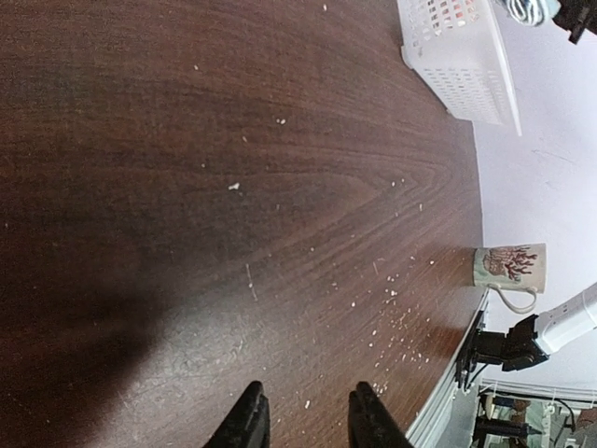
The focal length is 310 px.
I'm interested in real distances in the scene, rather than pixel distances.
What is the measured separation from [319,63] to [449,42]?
0.528 ft

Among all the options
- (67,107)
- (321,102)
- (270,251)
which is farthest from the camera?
(321,102)

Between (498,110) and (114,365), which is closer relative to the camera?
(114,365)

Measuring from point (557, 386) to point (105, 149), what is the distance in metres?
0.967

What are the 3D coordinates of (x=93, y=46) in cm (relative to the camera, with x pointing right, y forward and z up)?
(-7.8, 8.2, 6.8)

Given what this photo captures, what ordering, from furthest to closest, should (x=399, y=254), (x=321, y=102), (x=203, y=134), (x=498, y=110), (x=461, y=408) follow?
(x=461, y=408), (x=498, y=110), (x=399, y=254), (x=321, y=102), (x=203, y=134)

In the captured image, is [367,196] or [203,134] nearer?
[203,134]

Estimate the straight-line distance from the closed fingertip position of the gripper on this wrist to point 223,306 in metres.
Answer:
0.056

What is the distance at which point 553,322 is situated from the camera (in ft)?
1.254

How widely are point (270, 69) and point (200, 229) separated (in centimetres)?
9.2

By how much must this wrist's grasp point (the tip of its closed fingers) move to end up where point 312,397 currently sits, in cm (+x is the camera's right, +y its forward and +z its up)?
(0.2, 8.0, -4.6)

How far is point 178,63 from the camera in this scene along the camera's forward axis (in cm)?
11.0

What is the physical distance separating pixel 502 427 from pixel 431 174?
944 mm

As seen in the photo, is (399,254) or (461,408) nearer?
(399,254)

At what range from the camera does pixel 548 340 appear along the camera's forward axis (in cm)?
38.2

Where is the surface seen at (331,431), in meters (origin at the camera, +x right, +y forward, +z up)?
(0.017, 0.188, -0.138)

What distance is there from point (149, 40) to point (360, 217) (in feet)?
0.543

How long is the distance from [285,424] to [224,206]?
12.4cm

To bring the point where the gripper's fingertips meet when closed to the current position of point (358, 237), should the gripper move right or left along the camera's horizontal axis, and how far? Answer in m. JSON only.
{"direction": "right", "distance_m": 0.034}

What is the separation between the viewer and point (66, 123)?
0.079 metres

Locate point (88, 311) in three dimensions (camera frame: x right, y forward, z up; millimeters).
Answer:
(-73, 86, -26)

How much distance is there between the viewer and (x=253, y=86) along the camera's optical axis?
0.142 meters

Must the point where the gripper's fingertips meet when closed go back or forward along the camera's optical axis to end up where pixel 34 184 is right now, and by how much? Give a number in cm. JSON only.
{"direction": "back", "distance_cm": 2.0}

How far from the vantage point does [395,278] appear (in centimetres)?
25.6

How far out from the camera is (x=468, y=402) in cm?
58.0

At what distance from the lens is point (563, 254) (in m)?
0.541

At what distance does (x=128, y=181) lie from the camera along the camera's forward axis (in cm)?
9.8
